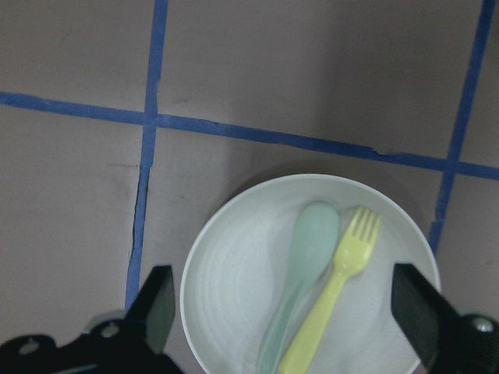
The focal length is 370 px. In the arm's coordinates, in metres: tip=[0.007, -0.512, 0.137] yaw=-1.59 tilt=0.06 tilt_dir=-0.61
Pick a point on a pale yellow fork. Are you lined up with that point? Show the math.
Pale yellow fork: pixel (342, 273)
Where the gripper would land: (268, 209)
Offset right in the image ≈ 0.055 m
Offset up in the image ≈ -0.047 m
Image right, in the arm's axes = (cos(yaw), sin(yaw)) = (cos(-1.59), sin(-1.59)) = (-0.019, -1.000)
Image up, in the arm's axes = (-sin(yaw), cos(yaw)) = (1.000, -0.019)
Move = offset right × image right + offset up × image up = 0.055 × (-0.019, -1.000) + (-0.047) × (1.000, -0.019) = (-0.048, -0.054) m
Goal = tip + move = (0.007, -0.512) + (-0.048, -0.054) = (-0.041, -0.566) m
Length of the move = √((-0.048)² + (-0.054)²) = 0.072 m
Lined up (within 0.02 m)? 0.072 ≥ 0.02, so no
